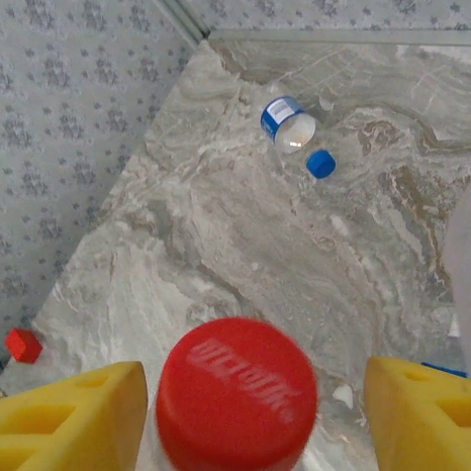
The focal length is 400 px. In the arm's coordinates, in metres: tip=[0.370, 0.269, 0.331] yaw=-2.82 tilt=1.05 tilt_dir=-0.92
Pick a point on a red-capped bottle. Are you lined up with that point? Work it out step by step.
Red-capped bottle: at (236, 395)
Going straight down, the gripper lands at: (256, 378)
Offset right in the image ≈ 0.010 m (as if seen from straight overhead; perspective puts the point's pixel left of the landing spot)
Offset up in the image ≈ -0.007 m
Image right, in the arm's axes = (cos(yaw), sin(yaw)) = (cos(-2.82), sin(-2.82)) = (-0.949, -0.316)
Image up, in the arm's axes = (-sin(yaw), cos(yaw)) = (0.316, -0.949)
Move = offset right × image right + offset up × image up = 0.010 × (-0.949, -0.316) + (-0.007) × (0.316, -0.949) = (-0.012, 0.003) m
New position = tip + move = (0.370, 0.269) + (-0.012, 0.003) = (0.358, 0.272) m
Distance to move = √((-0.012)² + 0.003²) = 0.012 m
Lined up (within 0.02 m)? 0.012 < 0.02, so yes
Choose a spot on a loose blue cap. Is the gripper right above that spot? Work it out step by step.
Loose blue cap: at (320, 165)
Going straight down, the gripper lands at: (256, 378)
Offset right in the image ≈ -0.058 m (as if seen from straight overhead; perspective puts the point's pixel right of the landing spot)
Offset up in the image ≈ 0.268 m
Image right, in the arm's axes = (cos(yaw), sin(yaw)) = (cos(-2.82), sin(-2.82)) = (-0.949, -0.316)
Image up, in the arm's axes = (-sin(yaw), cos(yaw)) = (0.316, -0.949)
Move = offset right × image right + offset up × image up = -0.058 × (-0.949, -0.316) + 0.268 × (0.316, -0.949) = (0.140, -0.236) m
New position = tip + move = (0.370, 0.269) + (0.140, -0.236) = (0.510, 0.033) m
Distance to move = √(0.140² + (-0.236)²) = 0.274 m
Lined up (within 0.02 m)? 0.274 ≥ 0.02, so no
